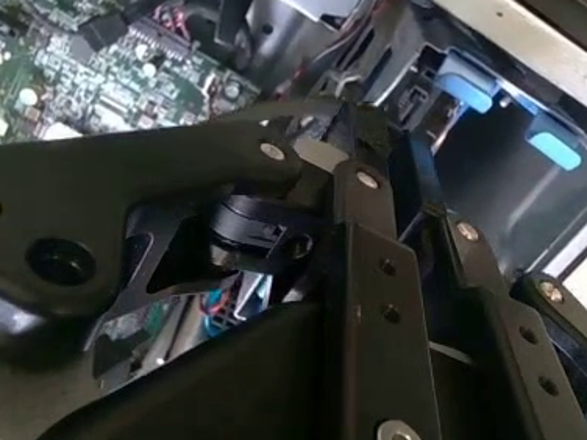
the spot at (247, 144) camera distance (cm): 10.7
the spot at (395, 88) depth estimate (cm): 16.8
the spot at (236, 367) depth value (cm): 7.5
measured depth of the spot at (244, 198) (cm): 10.3
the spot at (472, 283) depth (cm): 10.4
